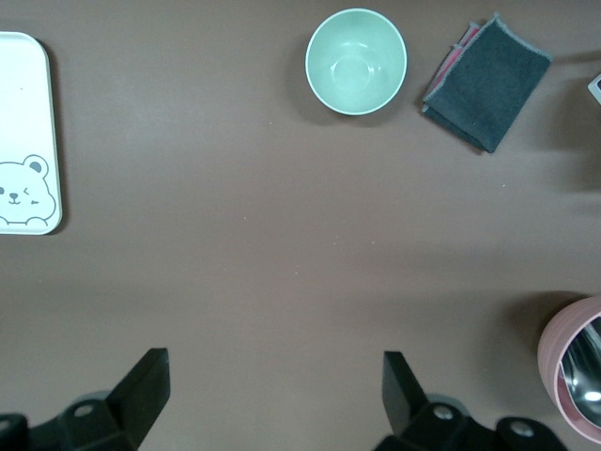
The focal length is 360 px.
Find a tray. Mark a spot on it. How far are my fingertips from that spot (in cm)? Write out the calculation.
Where the fingertips would meet: at (278, 359), depth ≈ 16.4 cm
Tray: at (30, 185), depth ≈ 50.6 cm
Forward = object depth - fingertip depth = 50.6 - 16.4 = 34.2 cm
Right of the fingertips ≈ -37.2 cm
Down from the fingertips ≈ -11.8 cm
Straight-line distance = √(forward² + right² + down²) = √(34.2² + (-37.2)² + (-11.8)²) = 51.9 cm
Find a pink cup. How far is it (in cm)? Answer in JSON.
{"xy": [562, 329], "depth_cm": 46.2}
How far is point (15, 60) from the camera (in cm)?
47.8
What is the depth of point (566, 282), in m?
0.522
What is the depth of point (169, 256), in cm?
52.4
